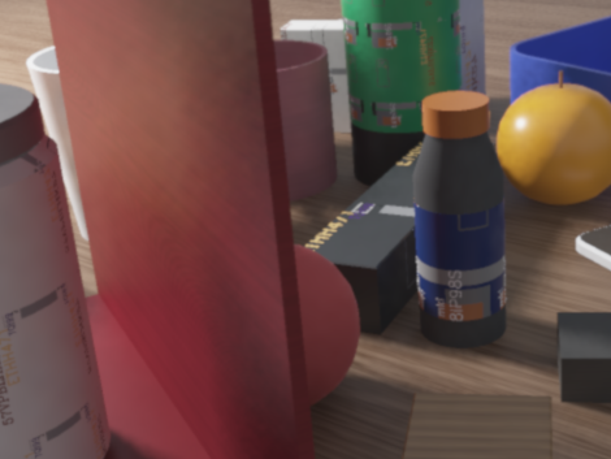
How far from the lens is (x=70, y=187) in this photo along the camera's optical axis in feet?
2.167

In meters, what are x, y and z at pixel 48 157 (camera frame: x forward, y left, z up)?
(0.392, 0.092, 0.026)

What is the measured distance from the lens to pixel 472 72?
83.5cm

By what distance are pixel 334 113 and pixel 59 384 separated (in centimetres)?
45.7

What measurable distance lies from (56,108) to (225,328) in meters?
0.298

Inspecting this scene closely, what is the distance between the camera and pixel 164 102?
0.377 meters

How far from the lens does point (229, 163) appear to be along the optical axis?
0.326 meters

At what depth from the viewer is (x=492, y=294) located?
1.661 ft

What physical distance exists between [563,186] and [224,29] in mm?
375

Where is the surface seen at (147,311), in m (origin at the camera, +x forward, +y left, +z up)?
(0.485, 0.070, -0.036)

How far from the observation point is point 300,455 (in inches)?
13.10

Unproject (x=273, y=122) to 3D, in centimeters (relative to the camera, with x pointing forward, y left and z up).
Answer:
(29.2, 0.9, 2.9)

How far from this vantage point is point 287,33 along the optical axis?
31.86 inches

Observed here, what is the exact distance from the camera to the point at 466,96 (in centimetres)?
49.1

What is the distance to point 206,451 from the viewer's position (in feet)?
1.462
